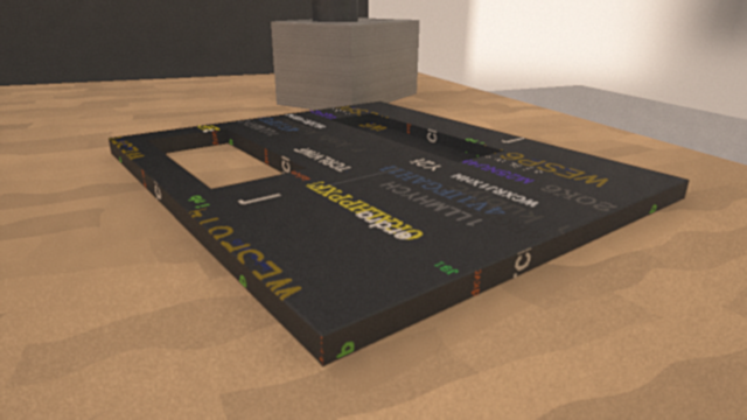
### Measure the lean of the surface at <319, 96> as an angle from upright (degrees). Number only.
0

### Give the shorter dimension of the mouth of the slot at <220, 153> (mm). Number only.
44

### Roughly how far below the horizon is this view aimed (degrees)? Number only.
23

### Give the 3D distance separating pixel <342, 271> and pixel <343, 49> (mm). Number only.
255

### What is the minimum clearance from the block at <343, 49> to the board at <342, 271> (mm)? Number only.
5

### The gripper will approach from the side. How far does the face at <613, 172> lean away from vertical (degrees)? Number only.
90

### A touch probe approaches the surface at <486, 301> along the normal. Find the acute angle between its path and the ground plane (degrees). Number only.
90

